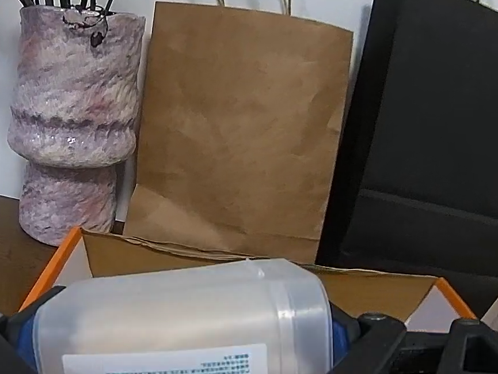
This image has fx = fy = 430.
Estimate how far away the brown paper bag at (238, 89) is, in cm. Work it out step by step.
Actual size ≈ 20.6 cm
Endpoints: (146, 76), (344, 105)
Size in pixels = √((344 − 146)² + (105 − 76)²) = 200 px
Distance = focal length × actual size ÷ size in pixels = 430 × 20.6 ÷ 200 = 44.3 cm
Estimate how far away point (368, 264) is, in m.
0.391
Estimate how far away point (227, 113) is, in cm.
42.0
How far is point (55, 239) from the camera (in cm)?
43.5
